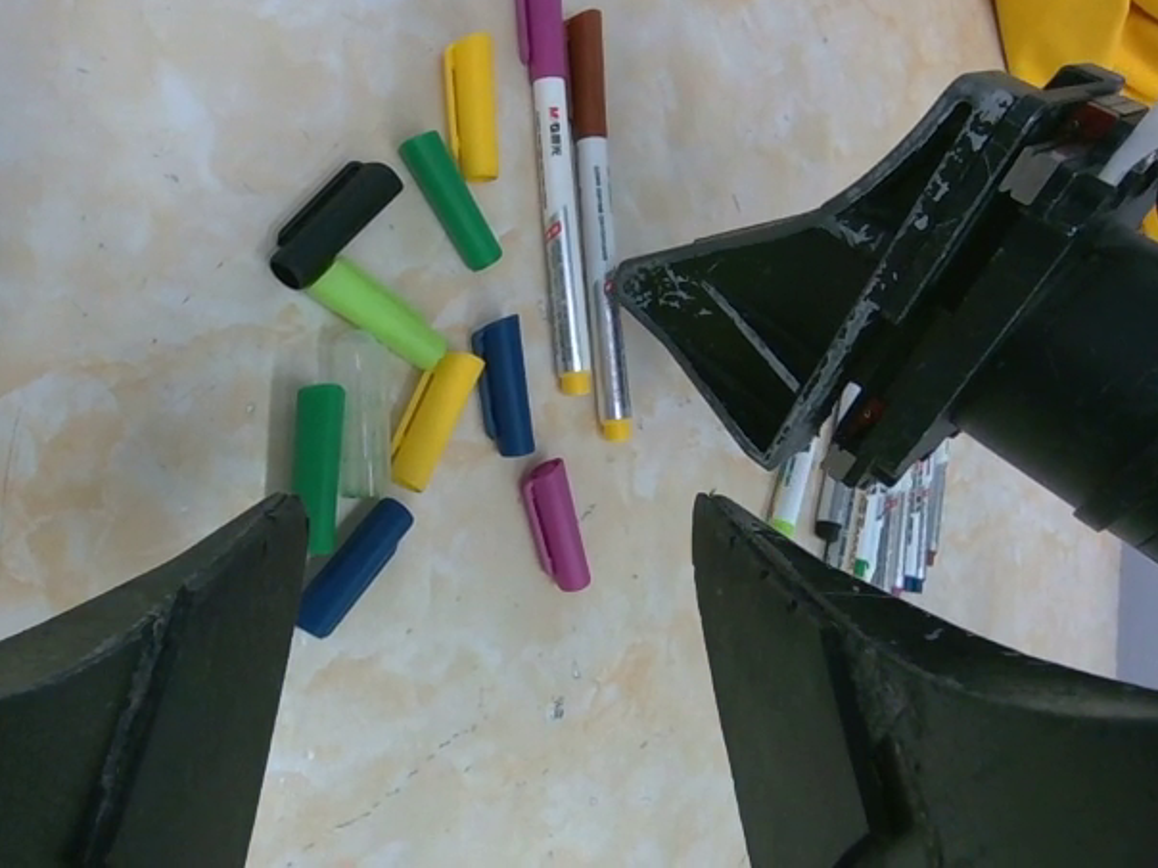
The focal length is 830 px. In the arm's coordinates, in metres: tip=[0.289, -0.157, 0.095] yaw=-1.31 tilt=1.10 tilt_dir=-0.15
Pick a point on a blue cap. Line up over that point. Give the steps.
Blue cap: pixel (367, 550)
Going straight down, the gripper lands at: (298, 504)
Gap right in the image: about 0.015 m
Gap up in the image: about -0.012 m
Image right, in the arm's axes = (cos(yaw), sin(yaw)) = (cos(-1.31), sin(-1.31)) = (0.258, -0.966)
Image up, in the arm's axes = (-sin(yaw), cos(yaw)) = (0.966, 0.258)
Move = gap right * image right + gap up * image up = 0.015 * (0.258, -0.966) + (-0.012) * (0.966, 0.258) = (-0.008, -0.018) m
New position = tip + move = (0.289, -0.157) + (-0.008, -0.018) = (0.281, -0.175) m
Length of the move = sqrt((-0.008)^2 + (-0.018)^2) = 0.01970 m
Lined up already (within 0.02 m)? 0.01970 < 0.02, so yes
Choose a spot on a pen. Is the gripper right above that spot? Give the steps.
Pen: pixel (547, 58)
Going straight down, the gripper lands at: (298, 504)
Gap right in the image: about 0.072 m
Gap up in the image: about 0.137 m
Image right, in the arm's axes = (cos(yaw), sin(yaw)) = (cos(-1.31), sin(-1.31)) = (0.258, -0.966)
Image up, in the arm's axes = (-sin(yaw), cos(yaw)) = (0.966, 0.258)
Move = gap right * image right + gap up * image up = 0.072 * (0.258, -0.966) + 0.137 * (0.966, 0.258) = (0.151, -0.034) m
New position = tip + move = (0.289, -0.157) + (0.151, -0.034) = (0.440, -0.191) m
Length of the move = sqrt(0.151^2 + (-0.034)^2) = 0.155 m
Lined up (within 0.02 m)? 0.155 >= 0.02, so no
